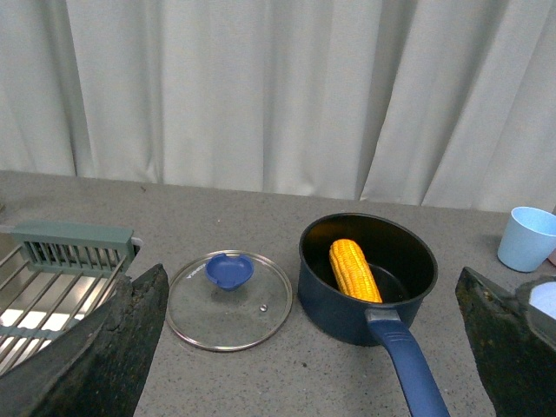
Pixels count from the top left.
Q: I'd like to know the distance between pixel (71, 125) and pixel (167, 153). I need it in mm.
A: approx. 202 mm
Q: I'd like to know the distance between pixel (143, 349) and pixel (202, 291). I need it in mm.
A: approx. 409 mm
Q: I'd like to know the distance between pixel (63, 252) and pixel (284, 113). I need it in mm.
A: approx. 455 mm
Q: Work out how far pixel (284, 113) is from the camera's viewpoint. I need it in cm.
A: approx. 63.1 cm
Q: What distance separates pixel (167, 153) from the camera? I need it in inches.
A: approx. 27.0 in
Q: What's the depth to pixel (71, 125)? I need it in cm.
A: approx. 68.9 cm
